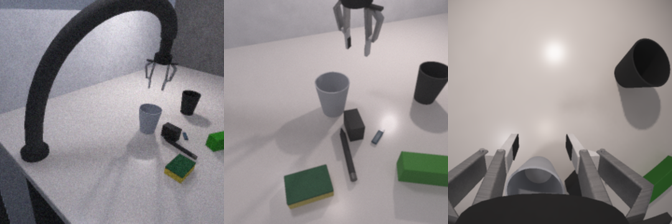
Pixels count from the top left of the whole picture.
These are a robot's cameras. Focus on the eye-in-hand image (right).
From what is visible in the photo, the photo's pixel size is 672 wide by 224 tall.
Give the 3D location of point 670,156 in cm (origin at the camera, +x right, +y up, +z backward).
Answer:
(28.3, -11.1, -32.4)

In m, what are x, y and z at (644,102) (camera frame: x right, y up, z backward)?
(0.195, 0.022, -0.330)

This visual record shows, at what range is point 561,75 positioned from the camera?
1.038 ft

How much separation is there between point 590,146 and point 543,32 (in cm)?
26.5

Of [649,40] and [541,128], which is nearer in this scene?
[649,40]

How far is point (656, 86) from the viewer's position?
225mm

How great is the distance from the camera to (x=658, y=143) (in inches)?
13.11

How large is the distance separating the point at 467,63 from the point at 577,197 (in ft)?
1.193

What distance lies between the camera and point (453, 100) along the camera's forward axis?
0.298m

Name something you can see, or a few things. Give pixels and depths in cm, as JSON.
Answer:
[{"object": "cup", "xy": [534, 178], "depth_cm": 30.7}, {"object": "block", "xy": [664, 175], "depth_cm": 28.0}]

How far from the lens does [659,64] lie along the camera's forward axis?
250 mm

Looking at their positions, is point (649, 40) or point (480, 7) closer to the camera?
point (649, 40)

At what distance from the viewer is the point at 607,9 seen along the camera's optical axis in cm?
32.6

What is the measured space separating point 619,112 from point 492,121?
0.883 ft

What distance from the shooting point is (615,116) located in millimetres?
324

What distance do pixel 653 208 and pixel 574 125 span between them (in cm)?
33.9

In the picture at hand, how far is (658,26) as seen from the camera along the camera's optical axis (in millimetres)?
338
